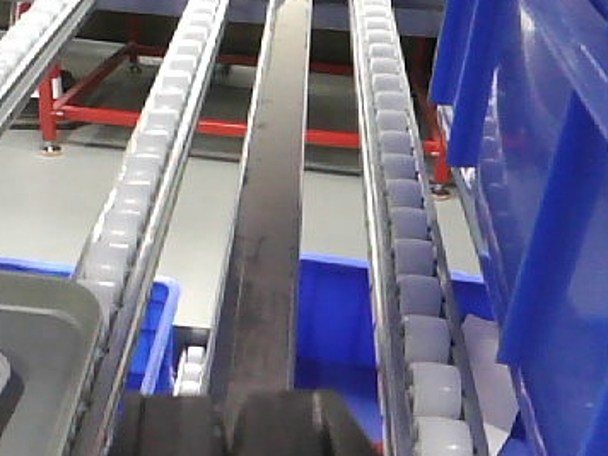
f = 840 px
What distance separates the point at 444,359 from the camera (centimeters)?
approximately 43.5 centimeters
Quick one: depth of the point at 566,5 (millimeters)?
approximately 341 millimeters
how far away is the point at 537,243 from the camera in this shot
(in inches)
approximately 14.4 inches
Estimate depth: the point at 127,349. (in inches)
approximately 16.7 inches
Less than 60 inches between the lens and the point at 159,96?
yes
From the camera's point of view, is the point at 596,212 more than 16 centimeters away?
yes
